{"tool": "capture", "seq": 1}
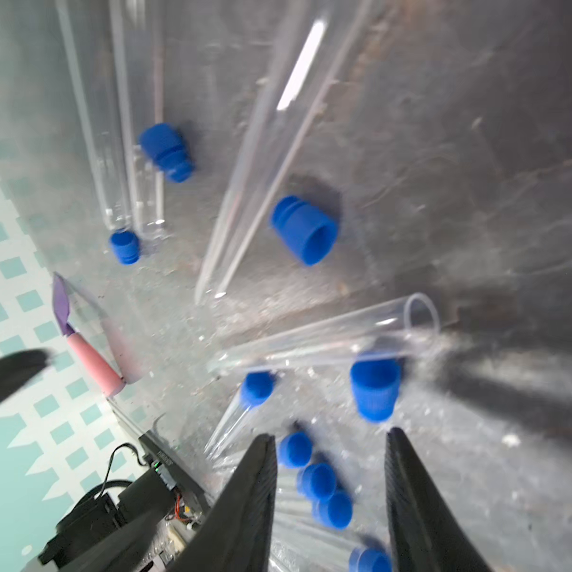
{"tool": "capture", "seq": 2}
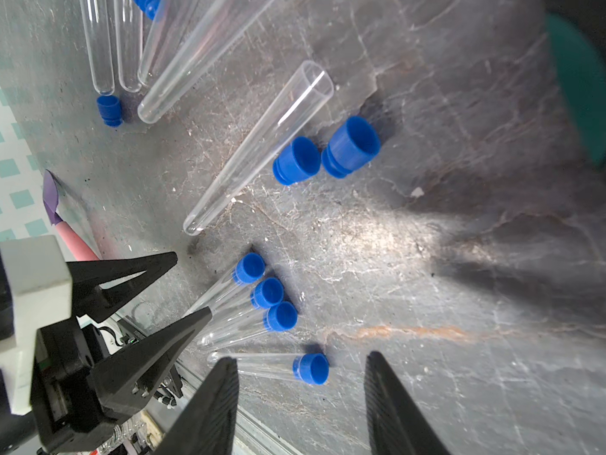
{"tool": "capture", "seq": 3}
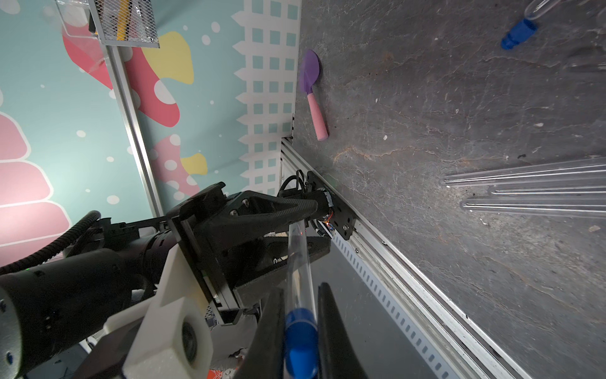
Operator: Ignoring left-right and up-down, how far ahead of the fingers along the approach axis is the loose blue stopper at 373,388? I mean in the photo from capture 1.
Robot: 14 mm
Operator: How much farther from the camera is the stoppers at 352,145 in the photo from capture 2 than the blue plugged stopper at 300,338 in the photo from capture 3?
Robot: 31 mm
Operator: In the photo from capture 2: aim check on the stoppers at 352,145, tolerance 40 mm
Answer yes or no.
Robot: no
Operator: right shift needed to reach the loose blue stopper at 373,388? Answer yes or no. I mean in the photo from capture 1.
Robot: yes
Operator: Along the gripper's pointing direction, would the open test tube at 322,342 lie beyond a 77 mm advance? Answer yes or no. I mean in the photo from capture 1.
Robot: no
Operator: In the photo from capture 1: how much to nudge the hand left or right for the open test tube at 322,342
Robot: 3 mm to the left
